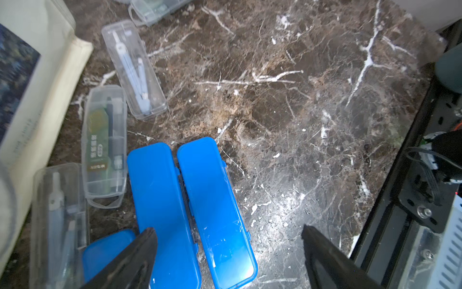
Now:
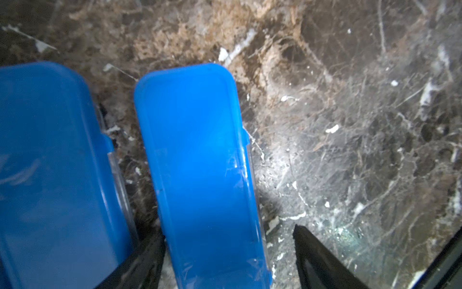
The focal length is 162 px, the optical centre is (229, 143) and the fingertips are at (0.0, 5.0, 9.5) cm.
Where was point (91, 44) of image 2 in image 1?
[166, 135]
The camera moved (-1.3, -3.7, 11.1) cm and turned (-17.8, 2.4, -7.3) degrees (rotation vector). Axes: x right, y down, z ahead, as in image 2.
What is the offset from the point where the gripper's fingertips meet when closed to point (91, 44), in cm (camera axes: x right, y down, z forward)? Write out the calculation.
In image 1: (166, 135)
Lens distortion: small
Corrected for the turn = (166, 135) rotated by (17.8, -2.4, 7.3) degrees = (158, 72)
Parallax in x = 158 − 91 = 67 px
Pixels from centre = 158 − 229 = -71 px
Depth = (focal length × move right − pixels from centre × move ahead) / parallax = (162 × (-1.3) − (-71) × 11.1) / 67 = (-210.6 − (-788.1)) / 67 = 577.5 / 67 = 8.6 cm
Right of the camera ≈ -7.4 cm
Down from the camera ≈ -5.0 cm
Offset = (right, down, depth) − fingertips = (-7.4, -5.0, 8.6) − (0.0, 5.0, 9.5) = (-7.4, -10.0, -0.9) cm
Between the fingers? no
